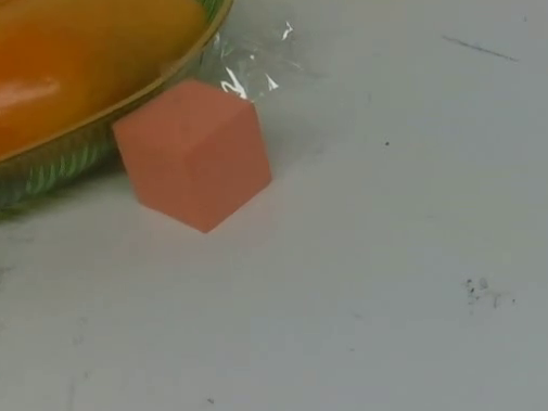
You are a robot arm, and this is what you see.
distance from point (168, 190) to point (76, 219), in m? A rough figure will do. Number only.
0.04
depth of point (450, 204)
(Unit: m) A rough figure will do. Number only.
0.35
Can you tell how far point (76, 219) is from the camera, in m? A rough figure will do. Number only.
0.38
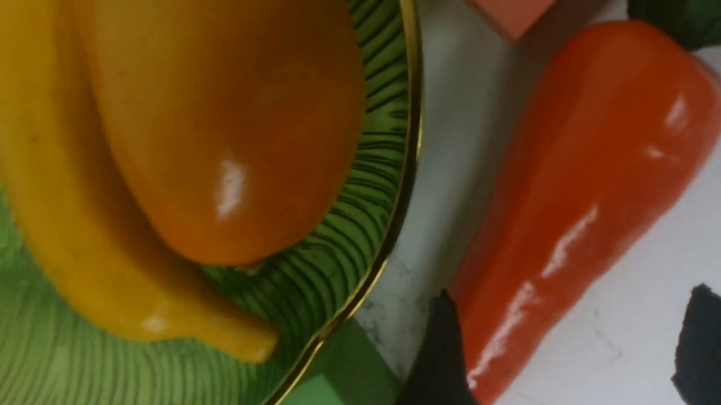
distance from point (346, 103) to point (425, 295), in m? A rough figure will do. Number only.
0.08
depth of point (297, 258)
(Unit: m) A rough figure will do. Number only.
0.16
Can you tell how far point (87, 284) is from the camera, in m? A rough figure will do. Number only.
0.16
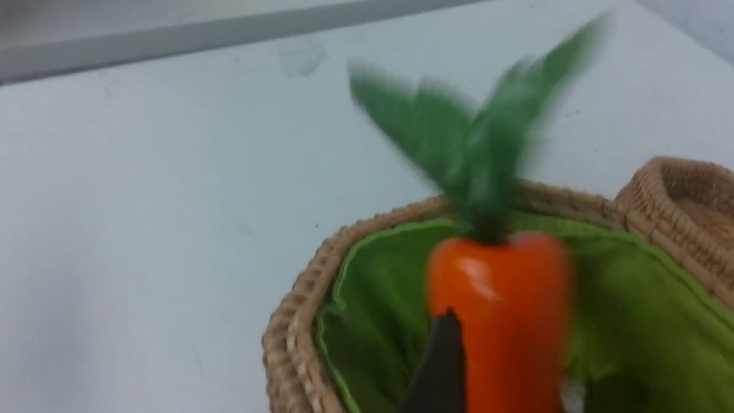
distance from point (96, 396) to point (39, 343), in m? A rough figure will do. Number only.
0.06
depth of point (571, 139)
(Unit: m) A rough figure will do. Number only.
0.50
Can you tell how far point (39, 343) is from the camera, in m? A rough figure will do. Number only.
0.36
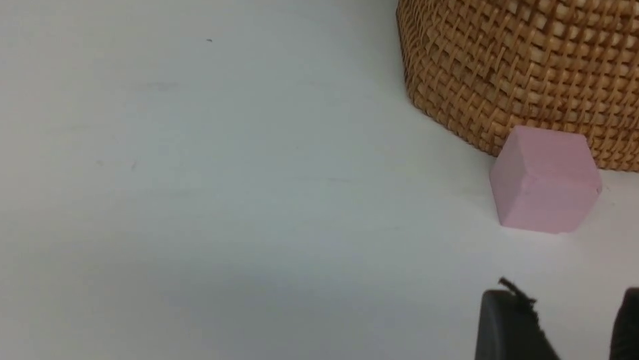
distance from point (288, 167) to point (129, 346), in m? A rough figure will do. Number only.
0.11
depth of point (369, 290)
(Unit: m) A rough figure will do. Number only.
0.25
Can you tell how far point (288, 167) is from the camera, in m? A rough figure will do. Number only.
0.29
